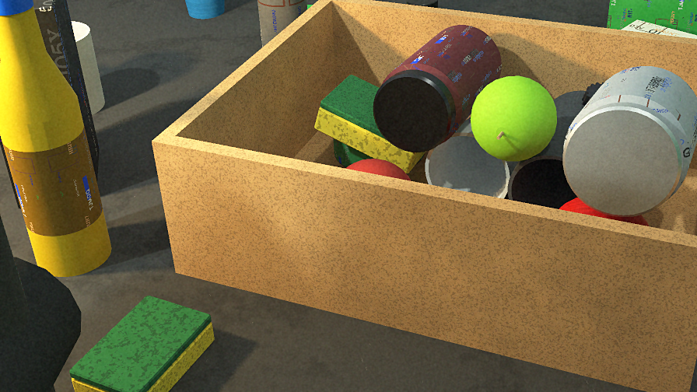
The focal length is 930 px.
Operator: At what distance from the camera does the jar located at x=632, y=141 appear (centimetres)? Digits only.
Robot: 59.3
Operator: Depth of the surface at x=566, y=5 from the viewer (centimetres)? Digits only.
Robot: 116.0
Operator: the depth at the surface at x=539, y=123 (centimetres)? Digits only.
Robot: 67.2
Operator: Work out which of the surface at x=558, y=308 and the surface at x=257, y=43 is closer to the camera.
Robot: surface at x=558, y=308
Operator: In terms of depth, which comes first from the camera: the surface at x=517, y=302 or the surface at x=208, y=264?
Robot: surface at x=517, y=302
Operator: I want to know how far the surface at x=82, y=328 is from the camera. Report lengths in centimetres. Digits only.
Robot: 68.3
Operator: Based on this photo, what's the distance between the surface at x=566, y=5 and the jar located at x=632, y=141 (centimetres)? Digits only.
Robot: 61.0
